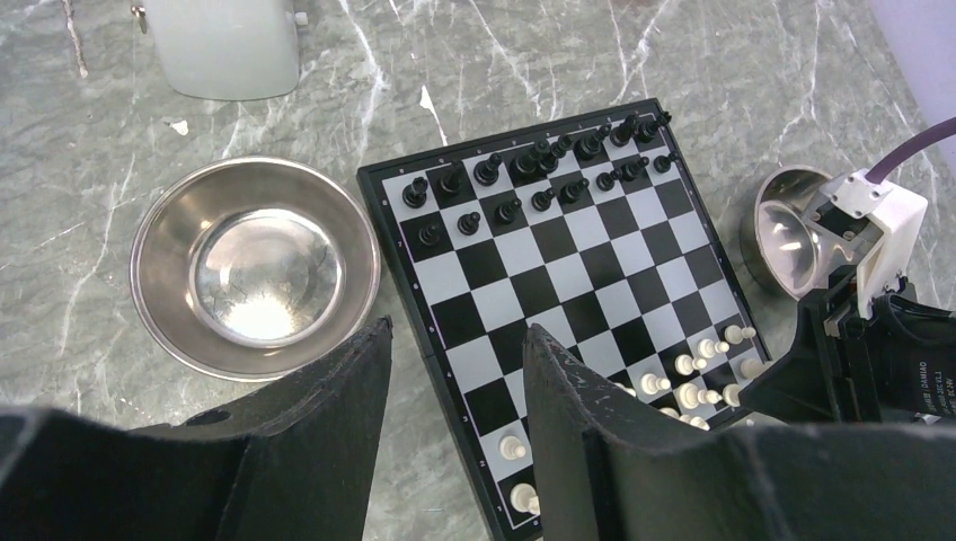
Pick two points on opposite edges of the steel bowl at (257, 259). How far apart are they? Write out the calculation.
True span ~ 13.8 cm
Edges: (144, 321), (362, 211)
Apparent span = sqrt((362 - 144)**2 + (321 - 211)**2) = 244 px
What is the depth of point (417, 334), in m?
0.341
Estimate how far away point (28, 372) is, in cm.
27.9
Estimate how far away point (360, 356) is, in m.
0.109
